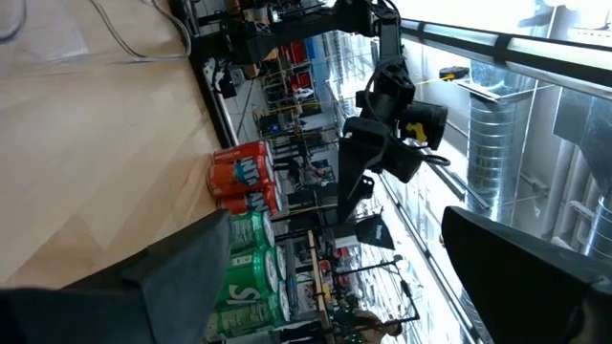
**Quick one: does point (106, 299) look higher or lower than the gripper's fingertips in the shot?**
lower

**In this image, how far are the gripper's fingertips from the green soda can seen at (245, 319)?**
381mm

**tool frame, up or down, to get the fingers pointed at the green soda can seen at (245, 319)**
down

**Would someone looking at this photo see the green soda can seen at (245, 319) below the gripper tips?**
yes

